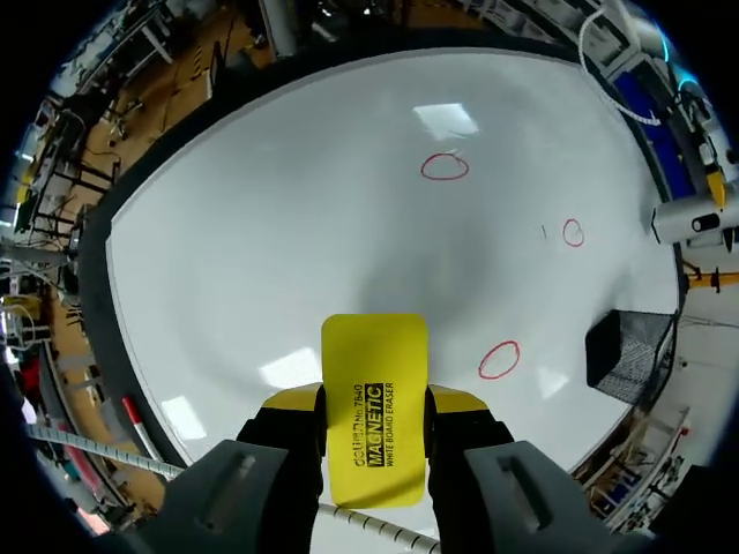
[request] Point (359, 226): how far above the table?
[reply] 0.000 meters.
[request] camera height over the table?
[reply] 0.174 meters.
